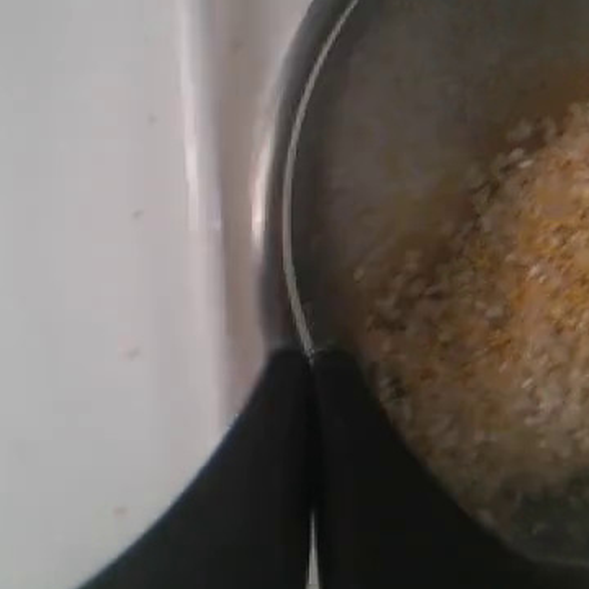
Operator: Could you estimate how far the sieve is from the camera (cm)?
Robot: approx. 22.5cm
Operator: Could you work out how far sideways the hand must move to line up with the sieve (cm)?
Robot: right: 4.7cm
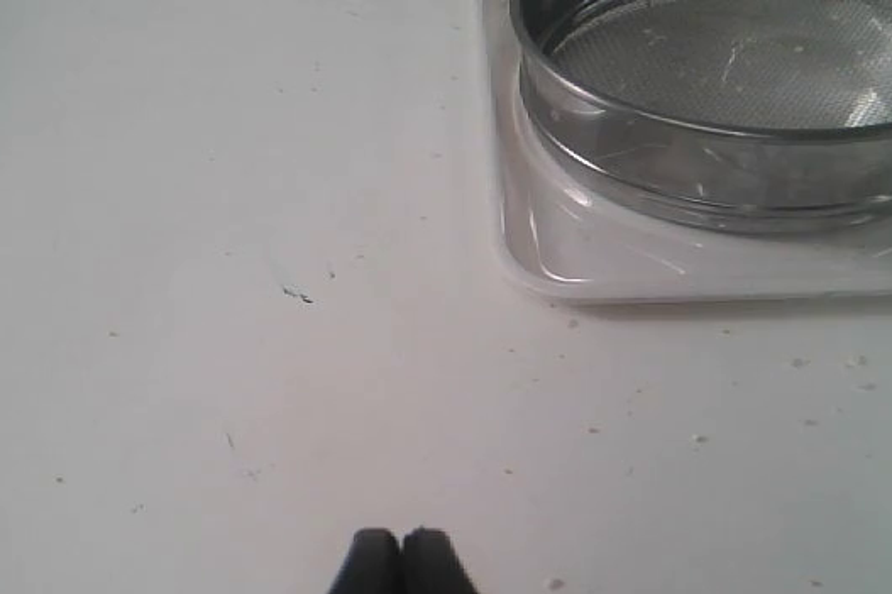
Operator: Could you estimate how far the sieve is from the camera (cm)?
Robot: approx. 29.0cm
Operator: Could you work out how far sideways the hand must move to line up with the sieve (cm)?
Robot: right: 9.6cm
